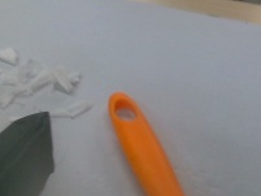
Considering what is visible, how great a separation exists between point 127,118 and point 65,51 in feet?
0.392

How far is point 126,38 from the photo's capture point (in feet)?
1.018

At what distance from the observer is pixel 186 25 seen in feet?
1.078

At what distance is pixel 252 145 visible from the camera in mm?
197

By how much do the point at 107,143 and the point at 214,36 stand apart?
0.592 ft

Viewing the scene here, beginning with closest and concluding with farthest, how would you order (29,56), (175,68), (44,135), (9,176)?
(9,176) → (44,135) → (175,68) → (29,56)

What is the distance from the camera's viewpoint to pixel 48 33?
0.325 m

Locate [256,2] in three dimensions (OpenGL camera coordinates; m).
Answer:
(0.608, 0.464, -1.352)

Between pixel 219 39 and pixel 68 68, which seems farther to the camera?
pixel 219 39

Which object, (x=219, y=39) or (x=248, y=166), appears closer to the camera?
(x=248, y=166)

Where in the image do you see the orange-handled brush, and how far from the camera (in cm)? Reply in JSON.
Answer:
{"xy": [153, 176], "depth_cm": 17.3}

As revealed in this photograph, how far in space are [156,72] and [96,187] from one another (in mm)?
127

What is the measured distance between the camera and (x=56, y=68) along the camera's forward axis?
0.274 m

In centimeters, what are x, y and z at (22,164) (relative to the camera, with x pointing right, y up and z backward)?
(-2.8, -1.8, -7.5)

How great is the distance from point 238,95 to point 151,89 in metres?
0.074

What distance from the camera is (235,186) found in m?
0.175

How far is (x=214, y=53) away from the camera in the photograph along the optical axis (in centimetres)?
28.4

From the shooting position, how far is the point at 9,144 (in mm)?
76
